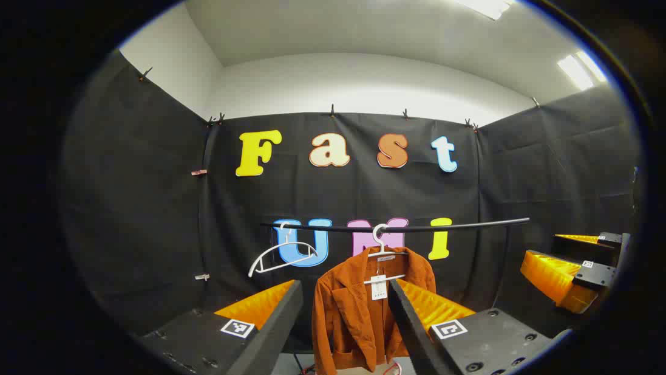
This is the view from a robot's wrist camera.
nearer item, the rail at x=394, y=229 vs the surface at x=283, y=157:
the rail at x=394, y=229
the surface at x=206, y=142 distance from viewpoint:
110.5 cm
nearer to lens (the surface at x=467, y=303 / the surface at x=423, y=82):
the surface at x=467, y=303
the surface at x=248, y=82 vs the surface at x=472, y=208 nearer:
the surface at x=472, y=208
